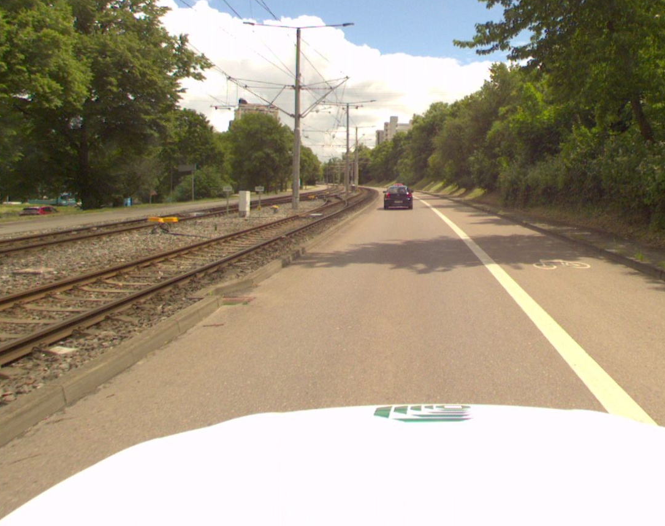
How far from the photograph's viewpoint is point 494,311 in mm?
6984

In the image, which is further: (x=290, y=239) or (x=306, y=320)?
(x=290, y=239)

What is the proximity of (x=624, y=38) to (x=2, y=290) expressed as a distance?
12.8m

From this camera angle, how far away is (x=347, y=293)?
8.44 metres

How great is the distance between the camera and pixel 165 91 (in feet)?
117

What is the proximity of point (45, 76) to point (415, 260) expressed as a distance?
69.3ft

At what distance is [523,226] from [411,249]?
7.64 metres

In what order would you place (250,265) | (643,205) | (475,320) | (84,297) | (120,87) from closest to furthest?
(475,320)
(84,297)
(250,265)
(643,205)
(120,87)

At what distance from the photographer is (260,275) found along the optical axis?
32.0 feet

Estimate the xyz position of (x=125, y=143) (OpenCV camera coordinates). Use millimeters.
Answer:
(-12043, -7188, 36941)

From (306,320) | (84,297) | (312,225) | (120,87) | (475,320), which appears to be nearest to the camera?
(475,320)

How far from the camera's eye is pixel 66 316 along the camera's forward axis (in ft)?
26.0

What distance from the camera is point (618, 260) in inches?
416

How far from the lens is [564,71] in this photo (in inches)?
610

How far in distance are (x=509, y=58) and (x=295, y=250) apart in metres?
8.53

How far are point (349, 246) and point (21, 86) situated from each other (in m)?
17.6

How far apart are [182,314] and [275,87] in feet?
100

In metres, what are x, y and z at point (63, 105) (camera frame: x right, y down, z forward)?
(-12.03, -7.21, 28.40)

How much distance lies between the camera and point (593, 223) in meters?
17.1

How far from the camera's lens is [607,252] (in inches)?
442

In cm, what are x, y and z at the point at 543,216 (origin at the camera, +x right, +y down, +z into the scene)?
(822, -172, 2206)

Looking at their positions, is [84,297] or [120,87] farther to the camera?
[120,87]

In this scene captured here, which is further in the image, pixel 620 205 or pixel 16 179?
pixel 16 179
